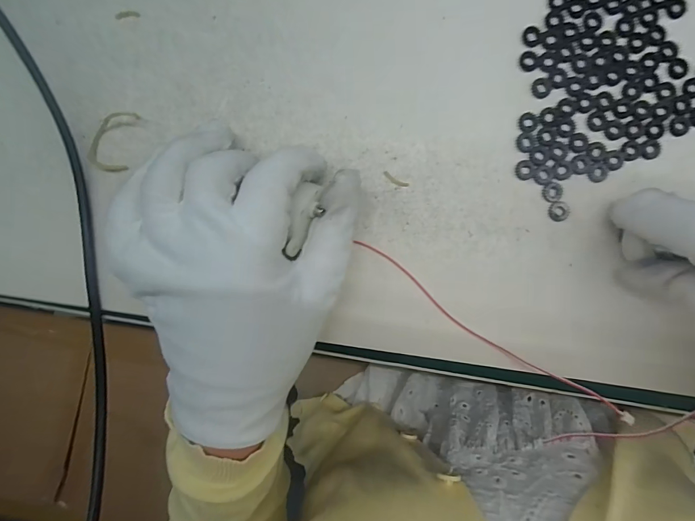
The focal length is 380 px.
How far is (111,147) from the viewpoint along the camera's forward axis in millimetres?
210

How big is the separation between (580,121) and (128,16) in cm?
25.3

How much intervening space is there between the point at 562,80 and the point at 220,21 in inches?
7.44

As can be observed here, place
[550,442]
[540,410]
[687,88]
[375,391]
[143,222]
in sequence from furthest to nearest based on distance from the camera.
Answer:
[375,391]
[540,410]
[550,442]
[687,88]
[143,222]

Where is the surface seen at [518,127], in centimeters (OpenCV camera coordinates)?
(9.2, -7.2, 20.3)

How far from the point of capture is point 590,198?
0.203m

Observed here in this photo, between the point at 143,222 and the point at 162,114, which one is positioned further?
the point at 162,114

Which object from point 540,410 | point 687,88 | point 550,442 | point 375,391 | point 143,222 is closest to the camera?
point 143,222

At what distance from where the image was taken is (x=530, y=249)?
204mm

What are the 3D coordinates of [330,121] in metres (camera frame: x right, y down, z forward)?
(-0.009, -0.076, 0.205)

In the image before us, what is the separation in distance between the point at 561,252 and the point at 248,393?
0.581 ft

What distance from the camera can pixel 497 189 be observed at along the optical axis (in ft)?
0.673

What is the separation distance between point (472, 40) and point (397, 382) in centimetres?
28.4

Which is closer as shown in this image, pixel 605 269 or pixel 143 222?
pixel 143 222

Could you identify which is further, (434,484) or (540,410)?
(540,410)

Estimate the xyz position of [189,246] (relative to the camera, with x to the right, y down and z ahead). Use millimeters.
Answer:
(-67, -6, 160)

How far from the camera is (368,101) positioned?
203 mm

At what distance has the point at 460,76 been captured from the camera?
0.667ft

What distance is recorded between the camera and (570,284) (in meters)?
0.204

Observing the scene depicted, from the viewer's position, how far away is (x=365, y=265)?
205mm

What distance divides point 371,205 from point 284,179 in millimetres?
58

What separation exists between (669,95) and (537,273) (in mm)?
117

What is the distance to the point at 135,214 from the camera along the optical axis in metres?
0.171
